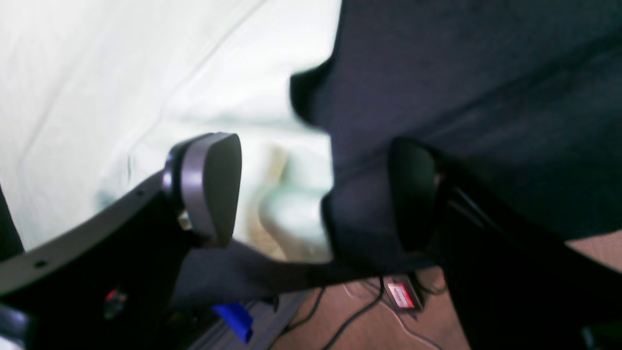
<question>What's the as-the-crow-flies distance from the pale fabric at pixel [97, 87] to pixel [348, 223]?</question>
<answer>230 mm.</answer>
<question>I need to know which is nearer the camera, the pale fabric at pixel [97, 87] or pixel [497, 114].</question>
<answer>Pixel [497, 114].</answer>
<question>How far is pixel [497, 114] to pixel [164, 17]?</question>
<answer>190 mm.</answer>
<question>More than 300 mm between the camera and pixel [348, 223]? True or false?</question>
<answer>False.</answer>
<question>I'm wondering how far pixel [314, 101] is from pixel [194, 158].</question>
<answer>75 mm.</answer>
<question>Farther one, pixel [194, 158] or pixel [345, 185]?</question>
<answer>Pixel [345, 185].</answer>
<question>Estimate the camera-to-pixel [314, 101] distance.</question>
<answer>134 mm.</answer>
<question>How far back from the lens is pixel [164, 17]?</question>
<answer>165 mm.</answer>
